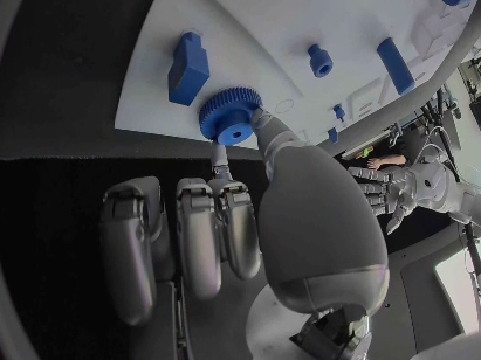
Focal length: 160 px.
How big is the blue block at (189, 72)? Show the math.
Actual size: about 3.0 cm
Edges: (181, 103), (199, 36)
Size in pixels = sqrt((199 - 181)^2 + (103 - 36)^2) = 69 px
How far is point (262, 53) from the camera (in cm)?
9.7
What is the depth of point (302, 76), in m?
0.110
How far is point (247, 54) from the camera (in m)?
0.094
